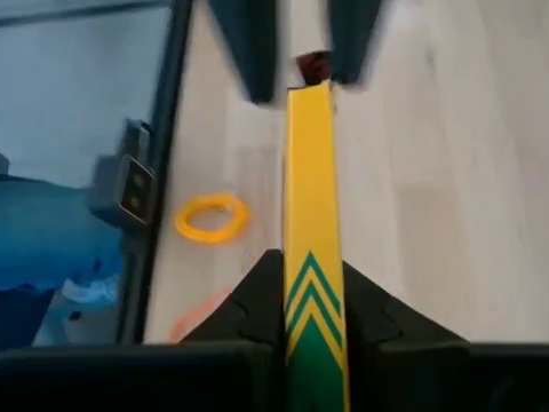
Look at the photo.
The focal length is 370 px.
> Determine whether the yellow box @ (313, 309) is located at a distance greater than 1 inch from the camera.
(A) Yes
(B) No
A
> Is the spot at pixel (169, 296) nearer to the point the photo was taken from than the spot at pixel (158, 144)?
(A) Yes
(B) No
A
> Estimate the distance from the camera to the spot at pixel (112, 95).
(A) 111 inches
(B) 57 inches
(C) 29 inches
(D) 15 inches
B
> From this vantage point, how far off is the spot at pixel (231, 256)?
(A) 20 inches
(B) 11 inches
B
> Give me the range from the camera to the spot at pixel (467, 23).
(A) 23 inches
(B) 13 inches
(C) 8 inches
B
> is the spot at pixel (217, 149) further away than 30 inches from cam
(A) Yes
(B) No
B
> depth from camera for the spot at pixel (516, 183)
(A) 11 inches
(B) 7 inches
A
> Between the yellow box @ (313, 309) and the spot at pixel (169, 296), how far is it?
(A) 32 inches
(B) 17 inches
(C) 10 inches
(D) 5 inches
C
